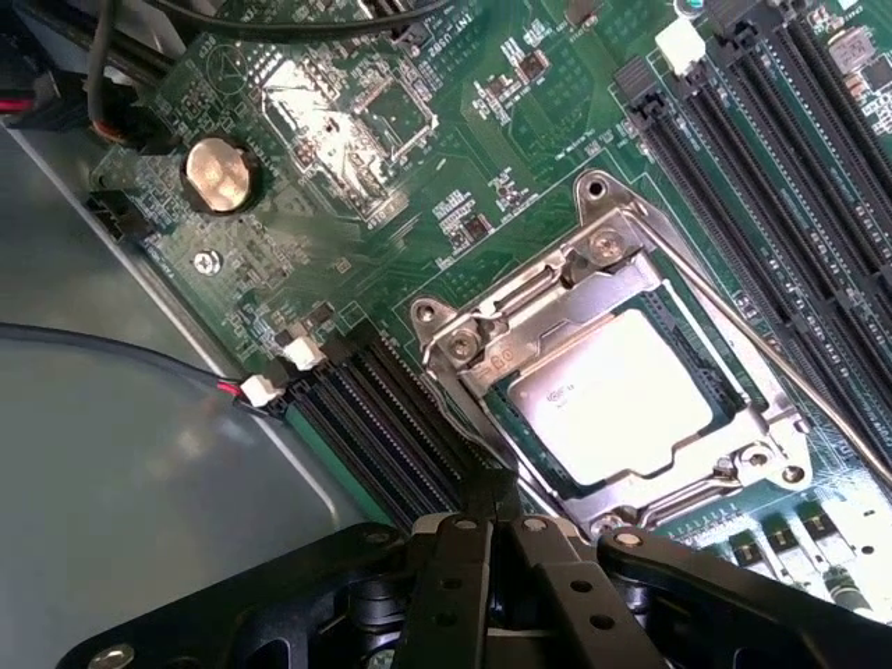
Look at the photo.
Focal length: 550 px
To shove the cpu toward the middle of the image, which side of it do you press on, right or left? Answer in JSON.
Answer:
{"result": "right"}
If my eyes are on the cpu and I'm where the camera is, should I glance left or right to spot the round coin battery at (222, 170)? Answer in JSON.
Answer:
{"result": "left"}
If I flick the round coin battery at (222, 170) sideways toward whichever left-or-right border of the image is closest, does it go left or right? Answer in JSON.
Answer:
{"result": "left"}
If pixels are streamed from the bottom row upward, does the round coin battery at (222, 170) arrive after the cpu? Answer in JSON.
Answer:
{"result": "yes"}
